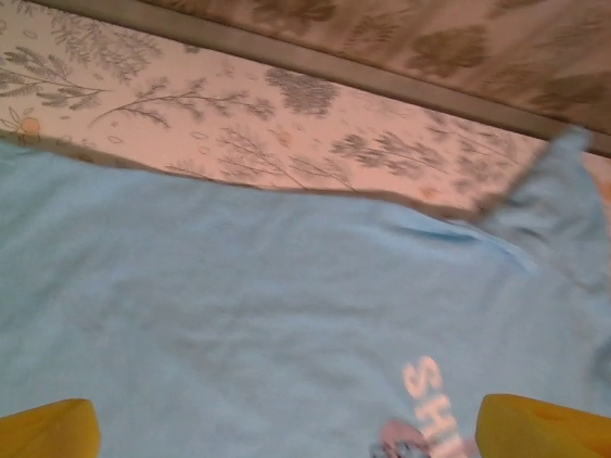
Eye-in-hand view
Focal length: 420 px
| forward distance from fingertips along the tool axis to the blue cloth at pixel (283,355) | 170 mm |
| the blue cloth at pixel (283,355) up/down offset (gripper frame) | 118 mm down |
